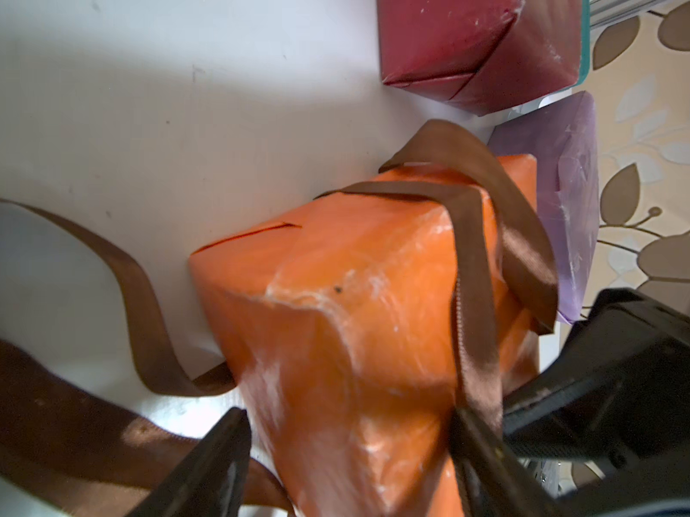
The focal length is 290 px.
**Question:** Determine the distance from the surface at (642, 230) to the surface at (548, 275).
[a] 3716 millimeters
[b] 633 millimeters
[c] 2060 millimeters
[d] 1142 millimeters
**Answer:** [b]

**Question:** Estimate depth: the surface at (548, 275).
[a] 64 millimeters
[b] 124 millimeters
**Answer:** [b]

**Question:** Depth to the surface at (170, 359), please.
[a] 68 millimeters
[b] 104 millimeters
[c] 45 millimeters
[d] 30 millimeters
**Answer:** [b]

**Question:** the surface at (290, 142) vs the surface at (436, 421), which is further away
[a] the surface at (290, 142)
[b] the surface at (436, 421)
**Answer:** [a]

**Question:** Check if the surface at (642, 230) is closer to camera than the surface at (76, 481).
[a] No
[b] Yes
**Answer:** [a]

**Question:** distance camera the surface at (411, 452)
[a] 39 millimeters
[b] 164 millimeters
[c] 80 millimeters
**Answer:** [c]

